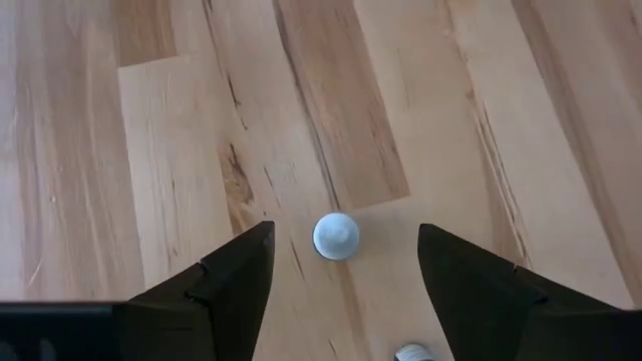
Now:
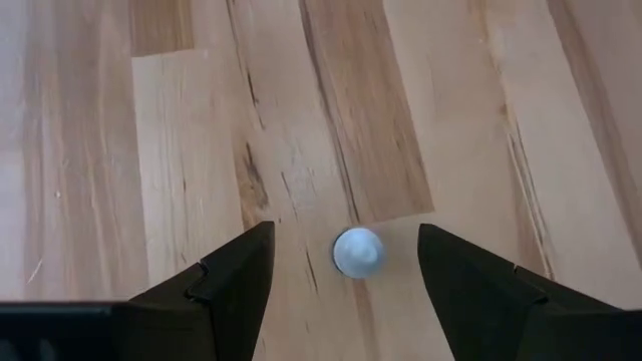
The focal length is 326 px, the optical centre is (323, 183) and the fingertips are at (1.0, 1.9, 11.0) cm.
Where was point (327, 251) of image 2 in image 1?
[311, 238]
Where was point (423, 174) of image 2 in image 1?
[399, 161]
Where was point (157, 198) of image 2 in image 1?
[148, 198]
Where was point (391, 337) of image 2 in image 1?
[375, 315]
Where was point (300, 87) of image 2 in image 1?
[278, 87]
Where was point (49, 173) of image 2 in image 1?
[44, 180]
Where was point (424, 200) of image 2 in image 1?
[401, 185]
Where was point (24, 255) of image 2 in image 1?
[23, 257]
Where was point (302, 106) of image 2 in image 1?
[281, 105]
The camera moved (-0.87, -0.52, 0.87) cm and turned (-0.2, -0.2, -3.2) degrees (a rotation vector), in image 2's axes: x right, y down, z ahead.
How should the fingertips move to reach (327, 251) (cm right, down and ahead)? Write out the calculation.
In image 1: (311, 238)
Lens distortion: small
Corrected for the turn = (311, 238) rotated by (0.2, 0.2, 3.2) degrees = (309, 236)
Shift in x = 309 − 327 = -18 px
Pixels from centre = 309 − 323 = -14 px
Depth = (focal length × move right − pixels from centre × move ahead) ÷ shift = (326 × (-0.87) − (-14) × 0.87) ÷ (-18) = (-283.62 − (-12.18)) ÷ (-18) = -271.44 ÷ (-18) = 15.1 cm
Right of the camera = (x − centre x) × depth ÷ focal length = (327 − 323) × 15.1 ÷ 326 = 0.2 cm
Down from the camera = (y − centre y) × depth ÷ focal length = (251 − 183) × 15.1 ÷ 326 = 3.1 cm
Offset = (right, down, depth) − fingertips = (0.2, 3.1, 15.1) − (1.0, 1.9, 11.0) = (-0.8, 1.2, 4.1) cm
Between the fingers? no
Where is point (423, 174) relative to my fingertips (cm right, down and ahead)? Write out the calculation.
In image 1: (399, 161)
Lens distortion: small
Corrected for the turn = (399, 161) rotated by (0.2, 0.2, 3.2) degrees = (401, 164)
Shift in x = 401 − 423 = -22 px
Pixels from centre = 401 − 323 = 78 px
Depth = (focal length × move right − pixels from centre × move ahead) ÷ shift = (326 × (-0.87) − 78 × 0.87) ÷ (-22) = (-283.62 − 67.86) ÷ (-22) = -351.48 ÷ (-22) = 16.0 cm
Right of the camera = (x − centre x) × depth ÷ focal length = (423 − 323) × 16.0 ÷ 326 = 4.9 cm
Down from the camera = (y − centre y) × depth ÷ focal length = (174 − 183) × 16.0 ÷ 326 = -0.4 cm
Offset = (right, down, depth) − fingertips = (4.9, -0.4, 16.0) − (1.0, 1.9, 11.0) = (3.9, -2.3, 5.0) cm
Between the fingers? no
